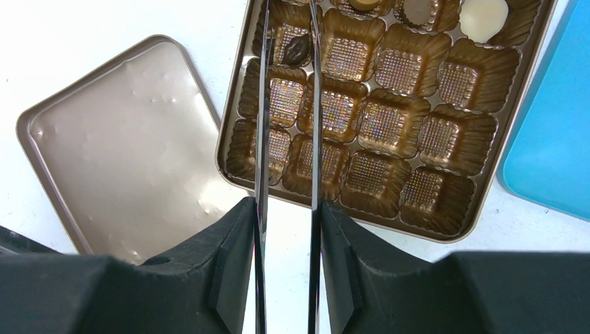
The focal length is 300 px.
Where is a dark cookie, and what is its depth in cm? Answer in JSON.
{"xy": [298, 48], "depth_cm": 23.9}
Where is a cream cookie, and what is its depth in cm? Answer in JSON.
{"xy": [483, 15], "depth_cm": 20.7}
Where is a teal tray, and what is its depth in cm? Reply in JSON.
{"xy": [557, 138], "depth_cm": 23.3}
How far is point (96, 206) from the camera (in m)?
0.29
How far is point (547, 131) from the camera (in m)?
0.23
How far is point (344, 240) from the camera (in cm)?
9.0
